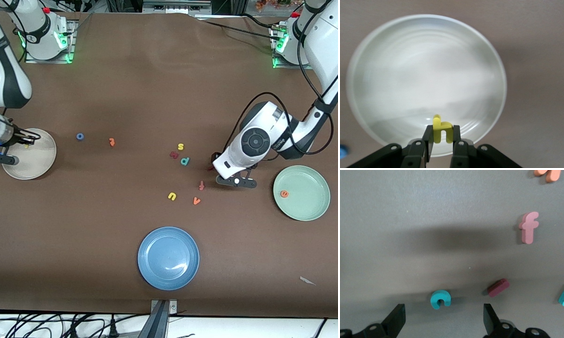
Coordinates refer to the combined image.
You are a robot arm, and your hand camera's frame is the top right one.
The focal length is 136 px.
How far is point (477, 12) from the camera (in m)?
0.167
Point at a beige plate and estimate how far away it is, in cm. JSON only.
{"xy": [427, 66], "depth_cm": 18.2}
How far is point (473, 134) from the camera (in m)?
0.213
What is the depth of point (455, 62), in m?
0.183
